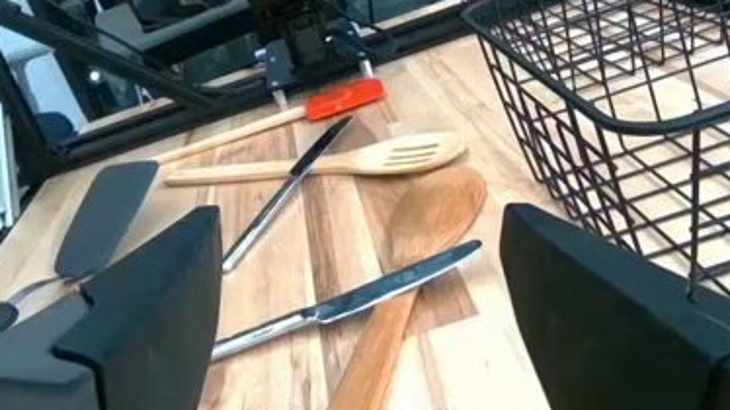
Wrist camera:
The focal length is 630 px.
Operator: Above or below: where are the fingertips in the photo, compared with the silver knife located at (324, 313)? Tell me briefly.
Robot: The fingertips appear above the silver knife located at (324, 313) in the photo.
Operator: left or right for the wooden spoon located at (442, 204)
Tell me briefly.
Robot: The wooden spoon located at (442, 204)? right.
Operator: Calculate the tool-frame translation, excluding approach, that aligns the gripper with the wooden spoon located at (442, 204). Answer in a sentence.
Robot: Move the gripper 75 millimeters to the right and 145 millimeters down.
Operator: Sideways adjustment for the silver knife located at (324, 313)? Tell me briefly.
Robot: Close to 4 millimeters to the left.
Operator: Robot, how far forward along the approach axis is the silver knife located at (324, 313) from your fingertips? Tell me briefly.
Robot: 199 millimeters along the approach axis.
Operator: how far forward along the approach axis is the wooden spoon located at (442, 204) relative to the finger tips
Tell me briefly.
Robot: Approx. 277 millimeters.
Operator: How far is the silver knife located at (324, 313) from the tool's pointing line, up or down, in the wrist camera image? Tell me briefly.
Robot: Around 172 millimeters down, I think.
